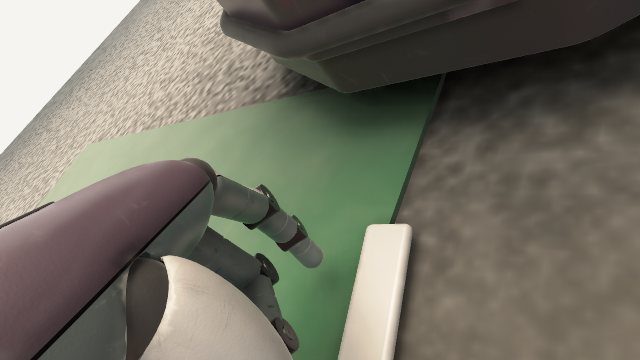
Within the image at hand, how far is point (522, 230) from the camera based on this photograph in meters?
0.190

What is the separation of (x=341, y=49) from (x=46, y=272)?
0.713ft

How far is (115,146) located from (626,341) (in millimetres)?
756

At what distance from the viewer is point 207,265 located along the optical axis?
0.505ft

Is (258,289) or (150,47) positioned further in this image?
(150,47)

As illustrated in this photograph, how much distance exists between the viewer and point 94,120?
101.0cm

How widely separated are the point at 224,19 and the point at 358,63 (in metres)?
0.173

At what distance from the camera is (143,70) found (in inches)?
39.96

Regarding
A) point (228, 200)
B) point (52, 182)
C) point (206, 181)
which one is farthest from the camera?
point (52, 182)

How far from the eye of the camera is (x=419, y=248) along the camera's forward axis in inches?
8.57

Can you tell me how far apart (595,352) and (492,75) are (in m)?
0.177

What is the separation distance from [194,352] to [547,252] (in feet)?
0.531

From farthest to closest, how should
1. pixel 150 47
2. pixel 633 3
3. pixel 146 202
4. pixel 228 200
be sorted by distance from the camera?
pixel 150 47
pixel 633 3
pixel 228 200
pixel 146 202

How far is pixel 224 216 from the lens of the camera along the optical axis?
153 mm

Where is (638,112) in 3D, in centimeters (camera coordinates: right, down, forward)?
(15.3, -3.3, 19.0)

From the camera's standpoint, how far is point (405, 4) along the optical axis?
0.187 meters

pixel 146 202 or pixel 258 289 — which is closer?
pixel 146 202

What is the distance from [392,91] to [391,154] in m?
0.067

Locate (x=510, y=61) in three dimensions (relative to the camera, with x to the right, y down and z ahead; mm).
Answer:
(126, -78, 260)

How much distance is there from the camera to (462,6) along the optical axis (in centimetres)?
19.3

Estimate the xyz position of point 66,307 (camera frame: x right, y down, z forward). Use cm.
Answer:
(-3.9, 2.0, 6.1)

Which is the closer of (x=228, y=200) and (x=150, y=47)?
(x=228, y=200)

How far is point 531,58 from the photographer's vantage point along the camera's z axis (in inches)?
9.88
